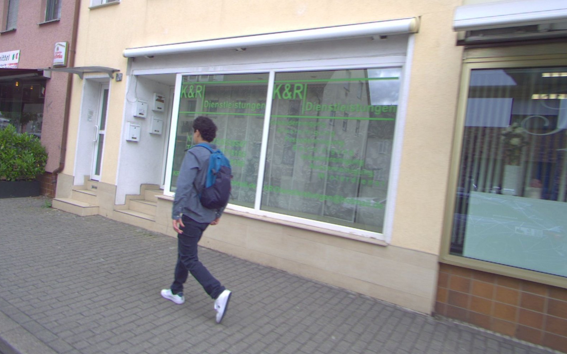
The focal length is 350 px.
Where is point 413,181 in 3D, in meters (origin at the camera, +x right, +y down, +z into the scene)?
(1.41, 0.05, 3.83)

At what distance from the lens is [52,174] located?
25.2 feet

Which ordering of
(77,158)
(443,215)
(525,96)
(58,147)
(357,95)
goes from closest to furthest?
(443,215) < (525,96) < (357,95) < (77,158) < (58,147)

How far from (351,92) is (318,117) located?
38.3 inches

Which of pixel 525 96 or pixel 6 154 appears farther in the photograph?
pixel 6 154

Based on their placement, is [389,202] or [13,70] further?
[13,70]

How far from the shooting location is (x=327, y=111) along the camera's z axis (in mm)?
4498

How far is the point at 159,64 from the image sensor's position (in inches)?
238

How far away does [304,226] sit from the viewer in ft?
14.6

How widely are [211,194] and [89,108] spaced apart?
18.1 feet

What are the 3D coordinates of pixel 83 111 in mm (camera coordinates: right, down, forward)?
(-4041, -1284, 7047)

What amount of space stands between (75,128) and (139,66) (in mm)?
2050

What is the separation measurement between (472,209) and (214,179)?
2.62 meters

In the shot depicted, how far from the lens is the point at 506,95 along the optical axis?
170 inches

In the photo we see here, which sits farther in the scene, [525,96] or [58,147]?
[58,147]

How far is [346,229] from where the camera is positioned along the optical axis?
432 cm

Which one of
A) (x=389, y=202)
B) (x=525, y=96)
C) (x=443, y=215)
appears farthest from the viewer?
(x=525, y=96)

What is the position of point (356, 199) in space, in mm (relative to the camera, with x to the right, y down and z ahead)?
(1048, 312, 5098)

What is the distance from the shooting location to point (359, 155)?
505cm

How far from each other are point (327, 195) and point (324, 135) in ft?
3.69

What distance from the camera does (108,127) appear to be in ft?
21.5

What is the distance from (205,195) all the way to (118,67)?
4627 mm

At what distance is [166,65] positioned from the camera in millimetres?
5964
